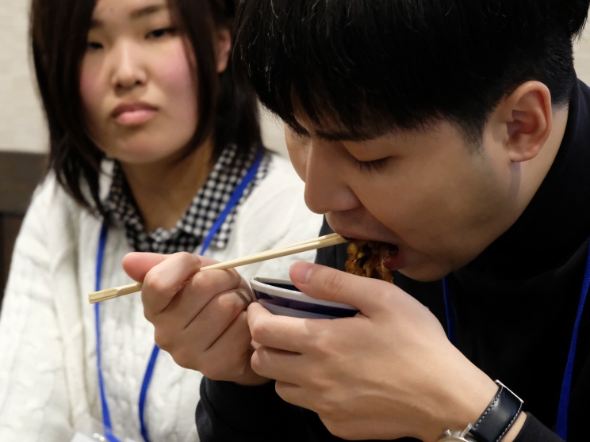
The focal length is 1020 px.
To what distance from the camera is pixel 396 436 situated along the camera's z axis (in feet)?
3.25

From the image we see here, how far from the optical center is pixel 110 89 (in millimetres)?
2007

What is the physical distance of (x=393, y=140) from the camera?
947 mm

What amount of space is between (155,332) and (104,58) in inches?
38.8

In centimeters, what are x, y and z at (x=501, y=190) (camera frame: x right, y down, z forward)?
(21, -3, 103)

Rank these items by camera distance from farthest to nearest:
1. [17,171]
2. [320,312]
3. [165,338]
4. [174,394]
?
[17,171] > [174,394] > [165,338] > [320,312]

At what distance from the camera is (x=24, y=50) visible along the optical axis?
319 cm

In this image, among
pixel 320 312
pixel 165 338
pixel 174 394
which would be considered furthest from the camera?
pixel 174 394

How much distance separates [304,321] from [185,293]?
0.19 metres

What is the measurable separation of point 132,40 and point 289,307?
45.1 inches

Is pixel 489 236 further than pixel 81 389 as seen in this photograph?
No

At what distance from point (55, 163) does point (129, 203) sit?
183 mm

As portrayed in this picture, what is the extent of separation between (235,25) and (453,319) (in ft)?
1.46

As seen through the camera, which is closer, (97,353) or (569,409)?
(569,409)

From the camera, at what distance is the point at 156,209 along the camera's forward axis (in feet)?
7.09

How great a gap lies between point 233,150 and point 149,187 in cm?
20

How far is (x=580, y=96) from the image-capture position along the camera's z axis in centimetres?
111

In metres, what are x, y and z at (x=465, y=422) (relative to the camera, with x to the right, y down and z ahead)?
(0.15, 0.18, 0.92)

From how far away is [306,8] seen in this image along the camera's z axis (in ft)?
3.04

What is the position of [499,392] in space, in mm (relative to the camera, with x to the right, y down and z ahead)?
(185, 156, 926)

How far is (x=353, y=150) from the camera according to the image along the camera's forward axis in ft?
3.19

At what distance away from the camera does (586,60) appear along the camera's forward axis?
215 centimetres

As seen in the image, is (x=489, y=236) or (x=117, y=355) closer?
(x=489, y=236)
